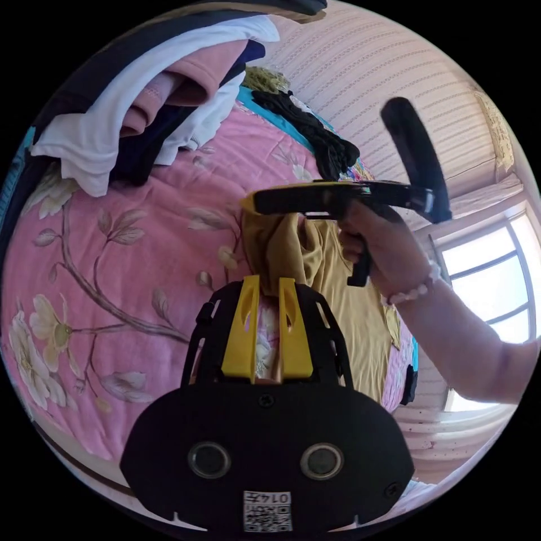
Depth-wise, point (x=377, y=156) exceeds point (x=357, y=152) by 71.9cm.
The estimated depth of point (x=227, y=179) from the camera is 24.7cm.
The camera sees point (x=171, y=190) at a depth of 18.5cm.
